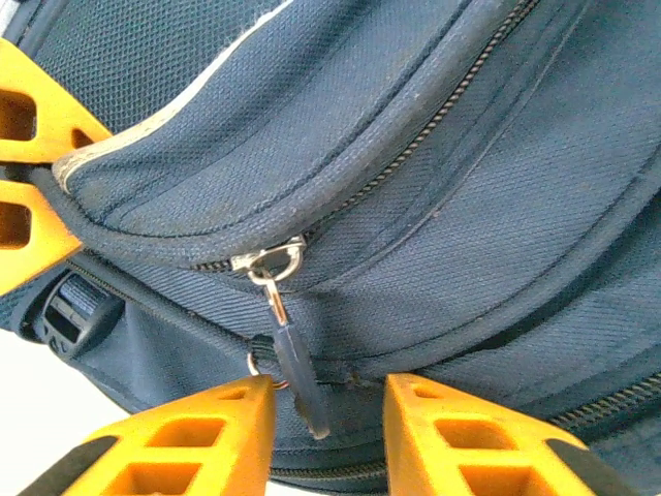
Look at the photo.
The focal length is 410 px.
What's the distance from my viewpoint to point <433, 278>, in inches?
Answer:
Somewhere near 3.4 in.
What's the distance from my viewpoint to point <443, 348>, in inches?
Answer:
Somewhere near 3.5 in.
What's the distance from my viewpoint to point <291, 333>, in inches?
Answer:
Somewhere near 3.2 in.
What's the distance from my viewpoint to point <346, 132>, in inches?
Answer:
Somewhere near 2.9 in.
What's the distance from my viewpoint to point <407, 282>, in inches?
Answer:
Somewhere near 3.5 in.
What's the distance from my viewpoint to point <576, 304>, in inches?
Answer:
Somewhere near 3.2 in.
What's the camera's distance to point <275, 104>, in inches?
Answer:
3.3 in from the camera.
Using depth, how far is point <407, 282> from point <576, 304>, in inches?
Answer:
Just about 1.3 in.
